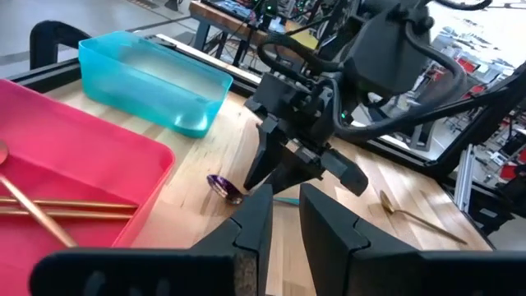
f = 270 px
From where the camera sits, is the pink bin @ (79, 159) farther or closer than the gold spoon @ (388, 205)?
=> closer
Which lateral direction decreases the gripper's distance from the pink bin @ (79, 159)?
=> left
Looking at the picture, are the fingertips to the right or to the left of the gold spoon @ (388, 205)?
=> left
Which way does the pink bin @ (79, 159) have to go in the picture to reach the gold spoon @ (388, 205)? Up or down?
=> down
